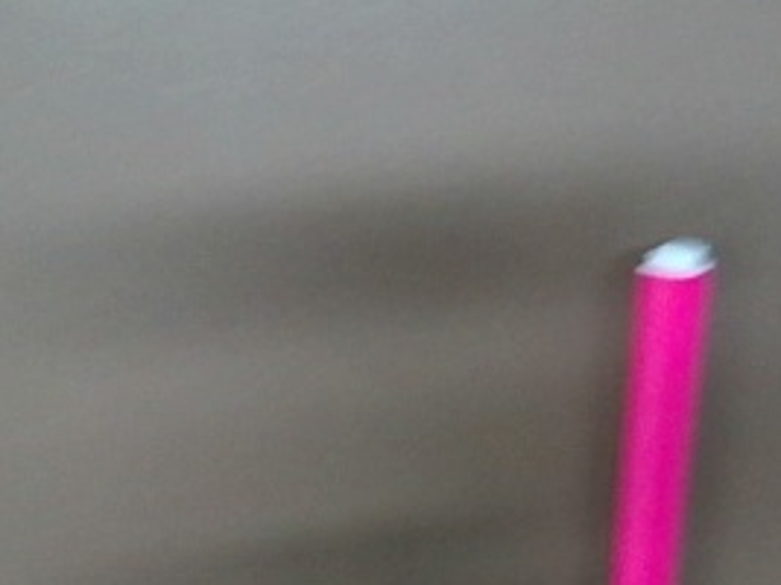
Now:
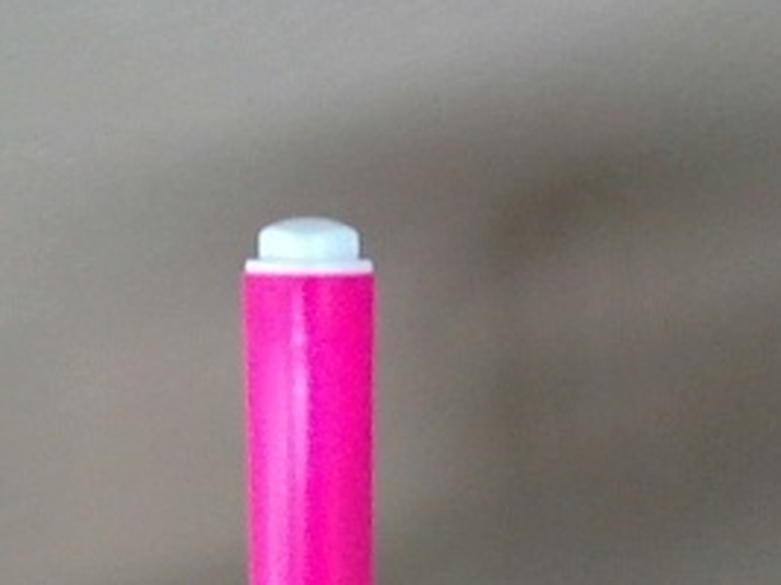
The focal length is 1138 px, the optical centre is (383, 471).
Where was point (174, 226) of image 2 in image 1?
[255, 351]
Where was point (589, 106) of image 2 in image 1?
[583, 299]
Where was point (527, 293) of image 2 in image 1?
[521, 429]
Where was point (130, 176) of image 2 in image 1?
[226, 310]
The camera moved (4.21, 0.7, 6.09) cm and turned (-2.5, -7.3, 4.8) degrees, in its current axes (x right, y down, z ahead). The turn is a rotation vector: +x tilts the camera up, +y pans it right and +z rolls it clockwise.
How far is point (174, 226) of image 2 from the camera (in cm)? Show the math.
Match in image 1: (255, 351)
Lens distortion: small
Corrected for the turn = (255, 351) rotated by (2.5, 7.3, -4.8) degrees = (388, 307)
Parallax in x = 388 − 174 = 214 px
Pixels from centre = 388 − 383 = 5 px
Depth = (focal length × move right − pixels from centre × move ahead) ÷ parallax = (1138 × 4.21 − 5 × 6.09) ÷ 214 = (4790.98 − 30.45) ÷ 214 = 4760.53 ÷ 214 = 22.2 cm
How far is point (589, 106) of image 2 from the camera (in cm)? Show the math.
Match in image 1: (583, 299)
Lens distortion: small
Corrected for the turn = (583, 299) rotated by (2.5, 7.3, -4.8) degrees = (721, 219)
Parallax in x = 721 − 589 = 132 px
Pixels from centre = 721 − 383 = 338 px
Depth = (focal length × move right − pixels from centre × move ahead) ÷ parallax = (1138 × 4.21 − 338 × 6.09) ÷ 132 = (4790.98 − 2058.42) ÷ 132 = 2732.56 ÷ 132 = 20.7 cm
